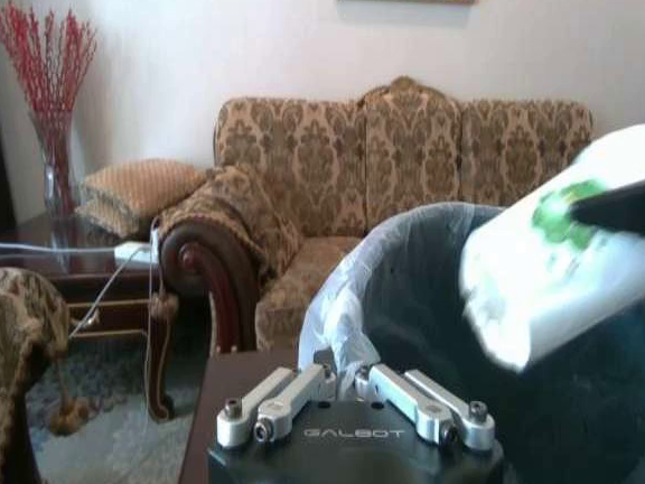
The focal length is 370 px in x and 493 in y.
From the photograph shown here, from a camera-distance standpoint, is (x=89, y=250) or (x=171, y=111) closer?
(x=89, y=250)

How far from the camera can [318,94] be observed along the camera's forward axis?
2113 mm

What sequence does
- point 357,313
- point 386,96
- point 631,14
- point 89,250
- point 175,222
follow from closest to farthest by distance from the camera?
point 357,313, point 175,222, point 89,250, point 386,96, point 631,14

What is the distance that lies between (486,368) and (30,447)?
3.217 ft

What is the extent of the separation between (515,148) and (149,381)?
1954 mm

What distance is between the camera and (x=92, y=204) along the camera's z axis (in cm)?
171.1

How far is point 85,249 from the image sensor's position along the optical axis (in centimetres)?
152.0

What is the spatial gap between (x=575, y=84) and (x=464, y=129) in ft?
3.05

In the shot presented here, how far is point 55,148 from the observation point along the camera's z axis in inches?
71.91

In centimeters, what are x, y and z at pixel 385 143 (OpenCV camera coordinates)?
(33.2, -38.8, 191.0)

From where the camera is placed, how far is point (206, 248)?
1.29 m

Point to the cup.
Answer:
(566, 245)

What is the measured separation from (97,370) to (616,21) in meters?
3.29

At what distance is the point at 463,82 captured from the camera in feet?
7.20

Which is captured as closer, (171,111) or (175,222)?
(175,222)

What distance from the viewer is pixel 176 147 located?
2.07m

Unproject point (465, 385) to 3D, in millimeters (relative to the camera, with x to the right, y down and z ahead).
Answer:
(116, 87, 295)

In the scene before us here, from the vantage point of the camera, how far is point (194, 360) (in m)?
1.54
